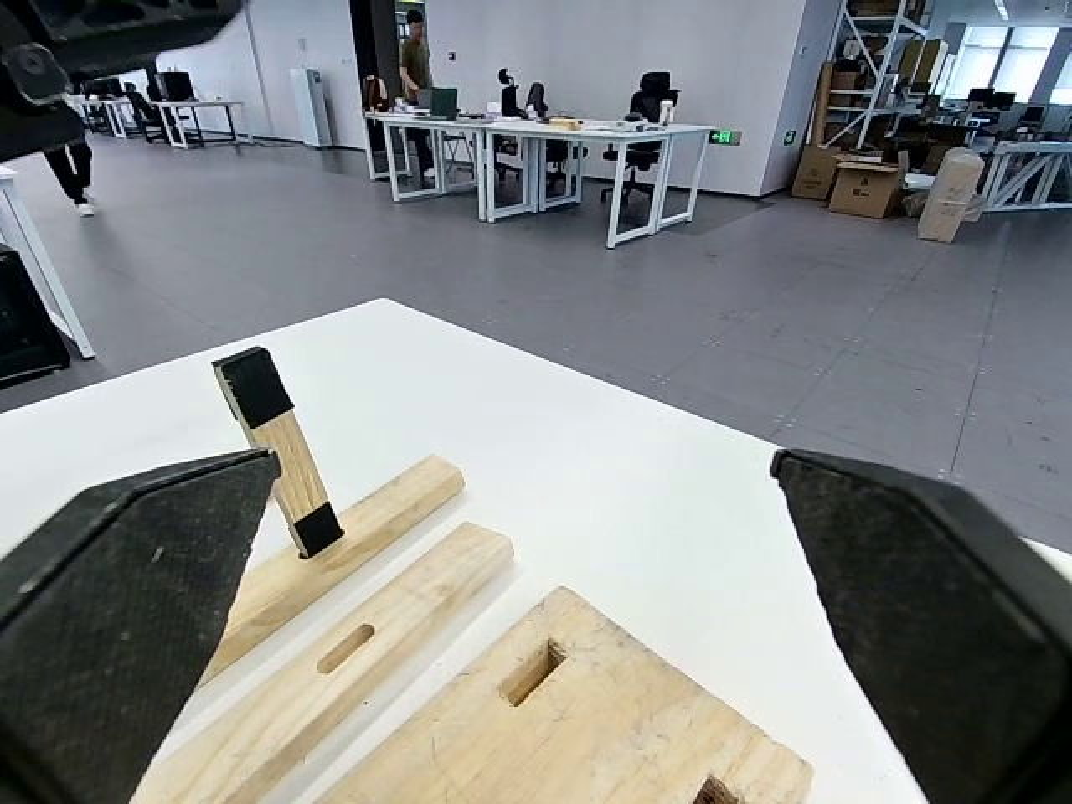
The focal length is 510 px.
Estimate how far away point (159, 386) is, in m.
0.503
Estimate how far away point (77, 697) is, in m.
0.057
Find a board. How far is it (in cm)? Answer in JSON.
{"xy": [265, 736], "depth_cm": 20.9}
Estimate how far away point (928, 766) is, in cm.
6.2
